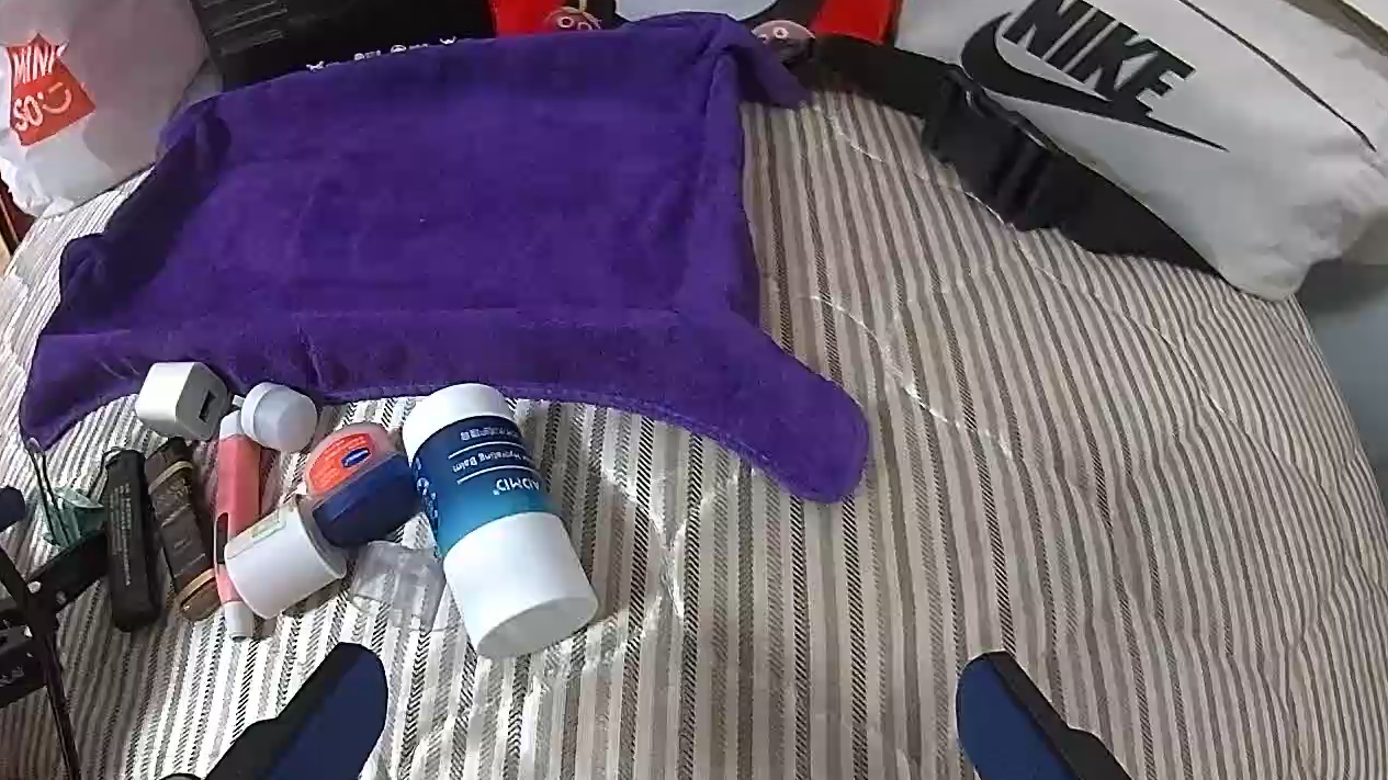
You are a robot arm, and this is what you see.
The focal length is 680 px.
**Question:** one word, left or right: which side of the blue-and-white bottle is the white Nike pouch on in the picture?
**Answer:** right

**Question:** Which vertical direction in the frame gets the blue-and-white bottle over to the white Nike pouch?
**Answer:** up

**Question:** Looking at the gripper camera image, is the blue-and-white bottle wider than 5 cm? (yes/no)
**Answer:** no

